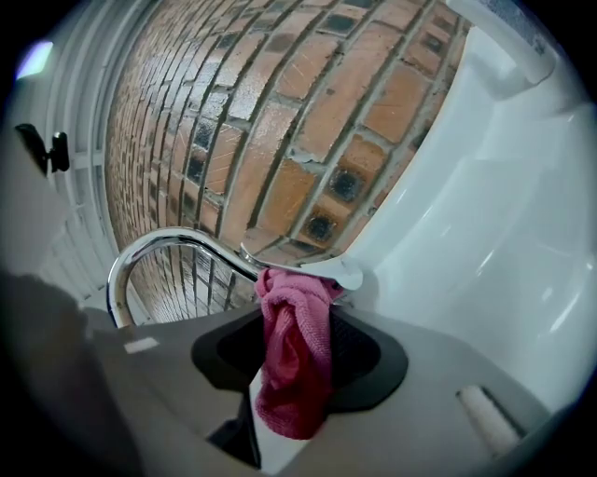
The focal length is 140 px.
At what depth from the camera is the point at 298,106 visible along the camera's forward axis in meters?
0.14

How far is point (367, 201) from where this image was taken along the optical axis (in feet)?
0.52

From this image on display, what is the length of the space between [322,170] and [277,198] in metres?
0.07

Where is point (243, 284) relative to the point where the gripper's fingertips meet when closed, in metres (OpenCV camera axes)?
(-0.112, 0.050, 0.172)

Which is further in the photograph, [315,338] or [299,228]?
[299,228]

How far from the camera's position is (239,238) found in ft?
0.77

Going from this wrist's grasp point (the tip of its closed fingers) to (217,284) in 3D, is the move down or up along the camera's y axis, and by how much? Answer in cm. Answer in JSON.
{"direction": "down", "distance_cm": 6.8}

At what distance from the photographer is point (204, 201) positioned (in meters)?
0.23

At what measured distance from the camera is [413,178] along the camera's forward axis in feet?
0.40

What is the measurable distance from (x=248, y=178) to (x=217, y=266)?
0.21 meters

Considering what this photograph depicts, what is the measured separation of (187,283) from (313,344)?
1.598 feet

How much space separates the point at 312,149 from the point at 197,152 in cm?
20.7

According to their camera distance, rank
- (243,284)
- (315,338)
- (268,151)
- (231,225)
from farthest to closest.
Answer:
(243,284)
(231,225)
(268,151)
(315,338)

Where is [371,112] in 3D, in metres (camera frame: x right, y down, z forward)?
(0.081, -0.140, 0.118)

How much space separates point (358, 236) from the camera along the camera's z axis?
17.5 cm

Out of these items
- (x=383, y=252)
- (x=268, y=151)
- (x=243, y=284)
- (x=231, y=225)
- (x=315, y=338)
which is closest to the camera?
(x=315, y=338)

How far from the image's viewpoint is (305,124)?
0.14 meters

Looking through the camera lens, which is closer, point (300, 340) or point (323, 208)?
point (300, 340)

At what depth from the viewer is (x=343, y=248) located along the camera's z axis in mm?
189

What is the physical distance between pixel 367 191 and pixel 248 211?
6.67 inches

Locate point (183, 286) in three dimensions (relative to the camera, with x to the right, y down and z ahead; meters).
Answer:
(-0.407, 0.176, 0.393)

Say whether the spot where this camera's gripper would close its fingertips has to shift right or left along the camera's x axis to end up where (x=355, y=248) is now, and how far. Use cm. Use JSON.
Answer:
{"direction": "right", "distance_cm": 7.7}

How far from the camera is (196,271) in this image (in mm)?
324

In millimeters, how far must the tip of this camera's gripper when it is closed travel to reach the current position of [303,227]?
110

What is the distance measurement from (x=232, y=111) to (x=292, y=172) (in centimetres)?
13.8

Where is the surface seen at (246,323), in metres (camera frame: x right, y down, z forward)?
(-0.028, 0.047, 0.065)

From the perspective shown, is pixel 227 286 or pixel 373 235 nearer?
pixel 373 235
